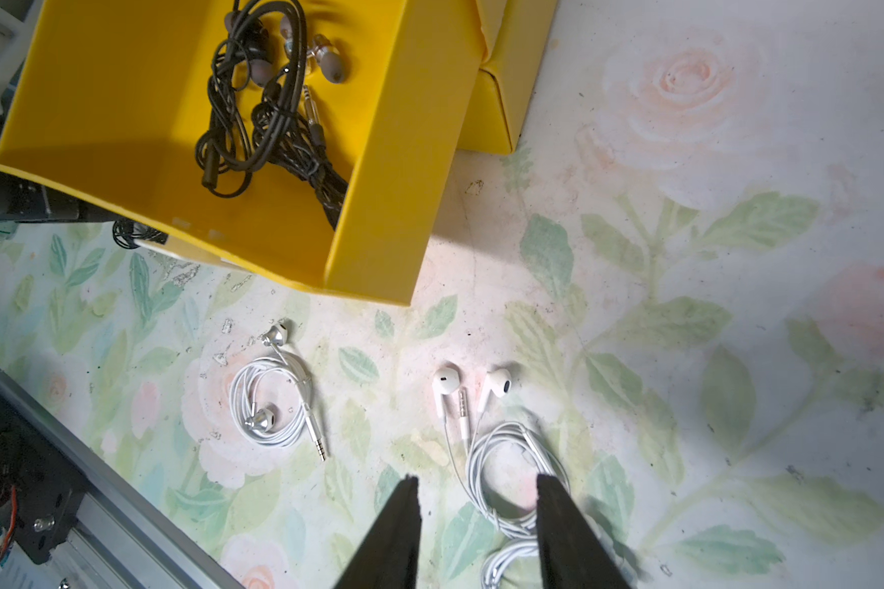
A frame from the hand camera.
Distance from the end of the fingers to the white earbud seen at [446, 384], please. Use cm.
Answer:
12.2 cm.
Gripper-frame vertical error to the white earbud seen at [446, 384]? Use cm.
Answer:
5.5 cm down.
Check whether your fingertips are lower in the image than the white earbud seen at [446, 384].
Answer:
Yes.
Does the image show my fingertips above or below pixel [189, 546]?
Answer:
Above.
